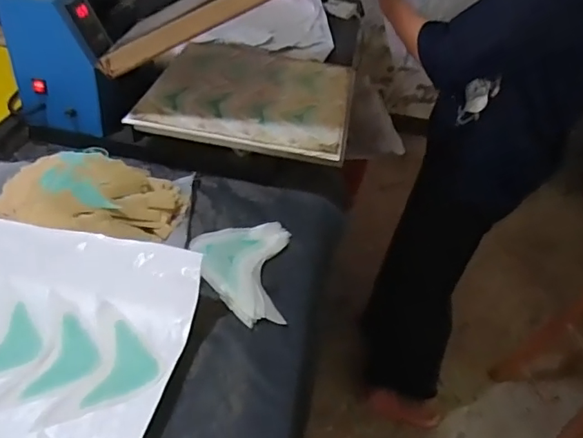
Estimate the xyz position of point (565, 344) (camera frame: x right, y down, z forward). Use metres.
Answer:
(0.869, 0.399, 1.674)

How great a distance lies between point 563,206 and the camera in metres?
2.33

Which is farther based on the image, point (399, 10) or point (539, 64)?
point (399, 10)

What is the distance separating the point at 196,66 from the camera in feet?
3.40

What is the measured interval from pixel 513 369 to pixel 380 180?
2.602 feet

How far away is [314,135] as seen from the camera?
896 mm

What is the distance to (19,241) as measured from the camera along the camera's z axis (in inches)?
27.76

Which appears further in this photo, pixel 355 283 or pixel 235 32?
pixel 355 283

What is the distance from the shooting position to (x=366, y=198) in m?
2.03

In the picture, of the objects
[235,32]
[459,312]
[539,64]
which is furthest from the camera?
[459,312]

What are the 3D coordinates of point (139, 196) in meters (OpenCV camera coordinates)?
(-0.257, -0.038, 0.846)

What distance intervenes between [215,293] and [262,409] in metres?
0.20

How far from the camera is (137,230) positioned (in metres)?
0.82

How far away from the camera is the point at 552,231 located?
7.607 ft

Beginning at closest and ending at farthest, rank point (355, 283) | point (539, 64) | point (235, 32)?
point (539, 64) → point (235, 32) → point (355, 283)

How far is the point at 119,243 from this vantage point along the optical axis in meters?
0.69

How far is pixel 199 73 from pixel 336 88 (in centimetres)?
28.4

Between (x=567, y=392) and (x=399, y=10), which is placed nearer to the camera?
(x=399, y=10)

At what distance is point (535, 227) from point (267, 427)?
2.05 meters

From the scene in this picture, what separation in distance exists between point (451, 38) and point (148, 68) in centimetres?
66.8

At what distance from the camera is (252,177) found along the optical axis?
1.01 m

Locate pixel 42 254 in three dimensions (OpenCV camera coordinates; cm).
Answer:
(-35.1, 5.0, 69.8)

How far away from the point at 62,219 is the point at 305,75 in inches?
23.01
